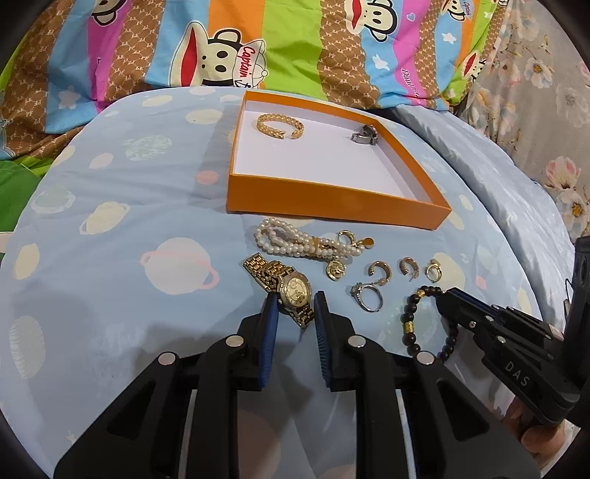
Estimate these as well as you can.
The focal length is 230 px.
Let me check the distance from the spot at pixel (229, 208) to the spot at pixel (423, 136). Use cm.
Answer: 49.5 cm
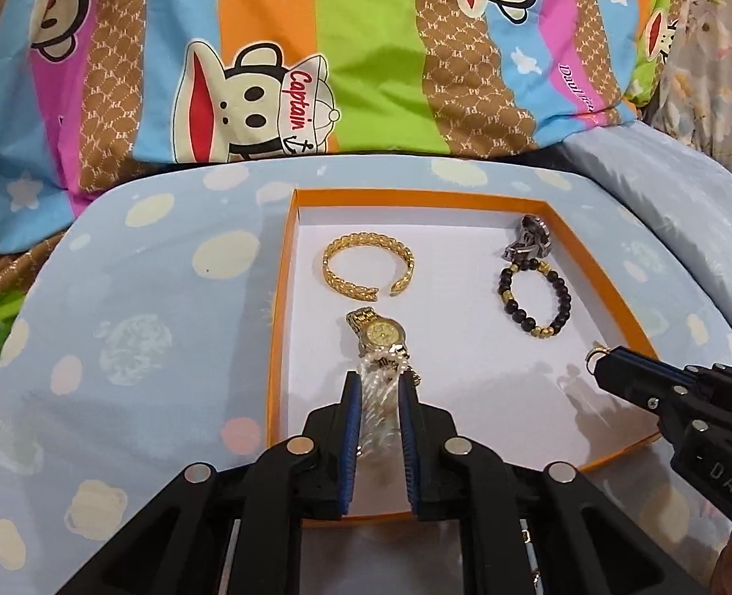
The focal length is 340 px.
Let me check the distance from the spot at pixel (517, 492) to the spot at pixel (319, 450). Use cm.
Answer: 4.7 cm
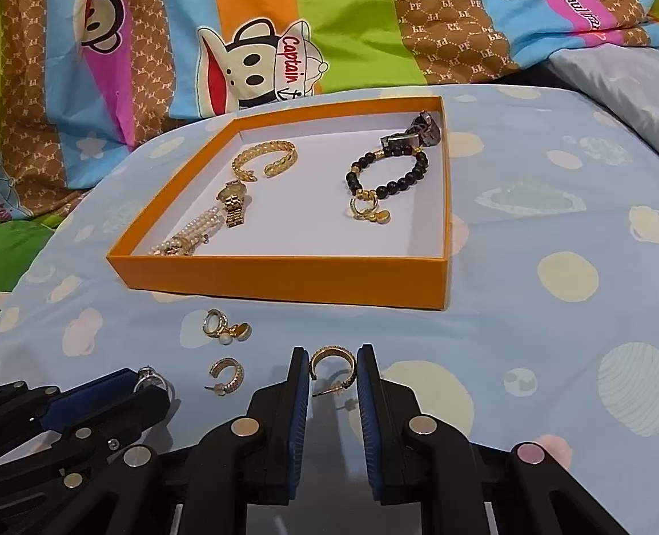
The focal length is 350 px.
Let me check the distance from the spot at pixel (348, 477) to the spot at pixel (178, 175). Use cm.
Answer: 25.2 cm
